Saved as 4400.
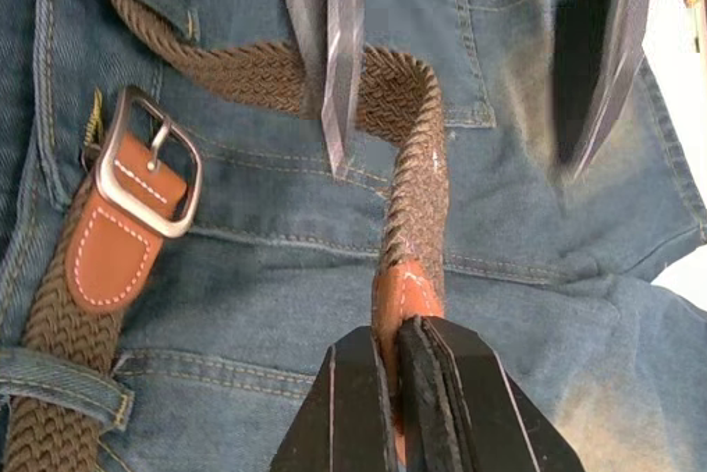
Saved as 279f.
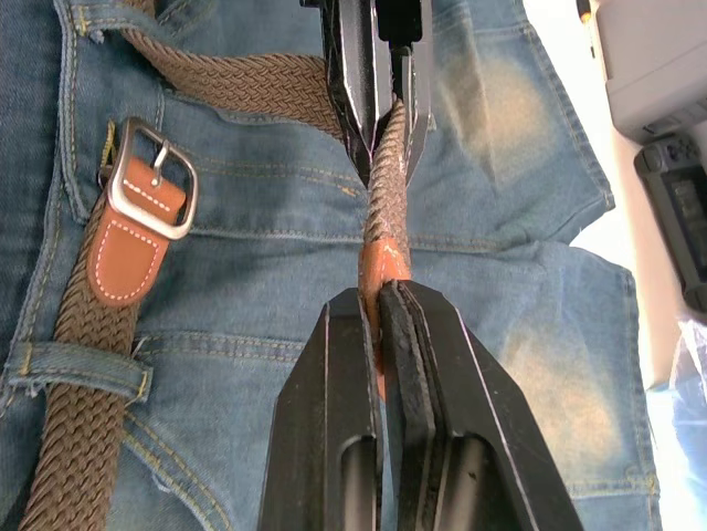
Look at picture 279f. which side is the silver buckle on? Left.
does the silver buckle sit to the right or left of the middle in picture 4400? Left.
